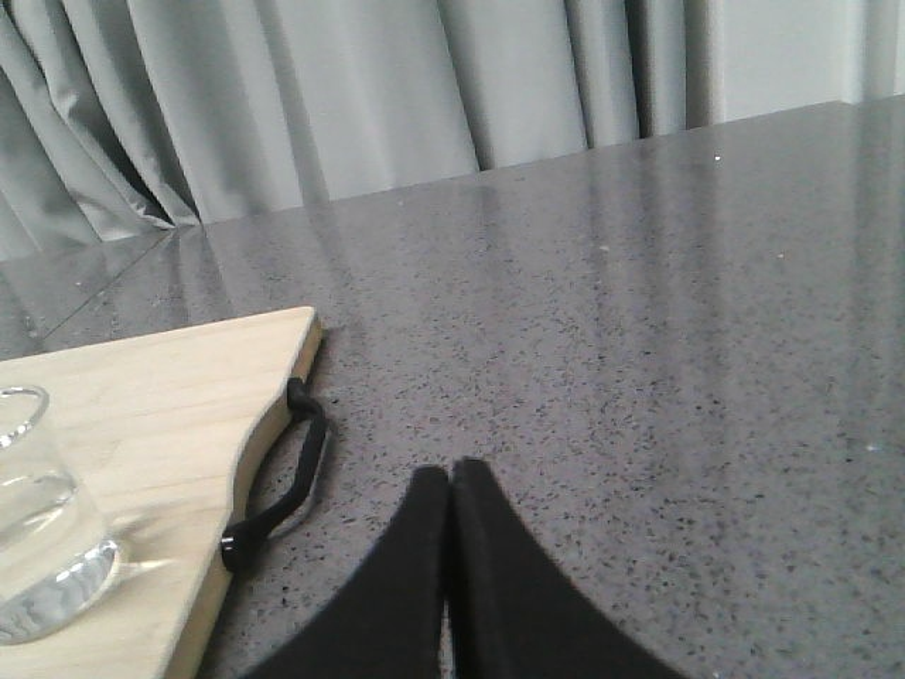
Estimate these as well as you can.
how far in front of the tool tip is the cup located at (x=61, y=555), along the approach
About 0.074 metres

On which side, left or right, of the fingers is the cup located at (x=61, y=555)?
Left

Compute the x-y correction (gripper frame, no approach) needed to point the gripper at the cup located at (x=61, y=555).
0.118 metres to the left / 0.066 metres down

